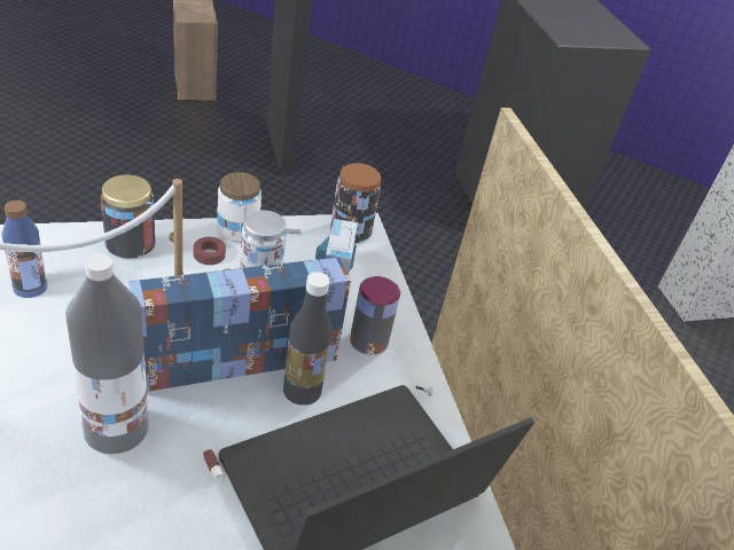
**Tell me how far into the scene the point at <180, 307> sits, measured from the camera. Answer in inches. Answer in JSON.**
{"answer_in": 41.5}

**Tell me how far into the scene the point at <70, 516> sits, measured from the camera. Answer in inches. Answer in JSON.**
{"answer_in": 38.6}

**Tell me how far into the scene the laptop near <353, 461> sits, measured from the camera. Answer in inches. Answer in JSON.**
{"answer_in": 43.0}

